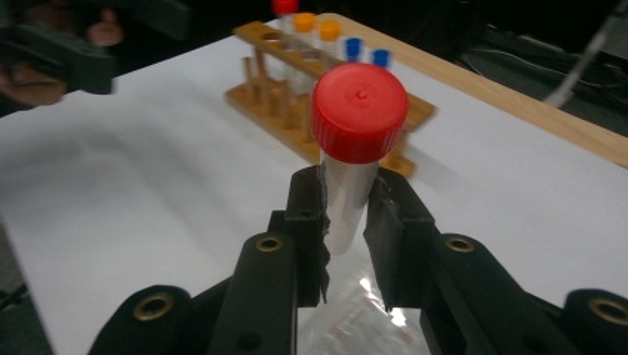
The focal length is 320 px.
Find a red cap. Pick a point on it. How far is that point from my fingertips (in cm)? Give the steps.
Where the fingertips would meet: pixel (338, 196), depth ≈ 11.2 cm
Red cap: pixel (359, 96), depth ≈ 6.5 cm
Forward = object depth - fingertip depth = 6.5 - 11.2 = -4.7 cm
Right of the fingertips ≈ 0.0 cm
Down from the fingertips ≈ -2.3 cm
Distance = √(forward² + right² + down²) = √((-4.7)² + 0.0² + (-2.3)²) = 5.2 cm
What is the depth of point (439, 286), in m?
0.07
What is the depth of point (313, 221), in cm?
7.4
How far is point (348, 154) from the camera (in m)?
0.07
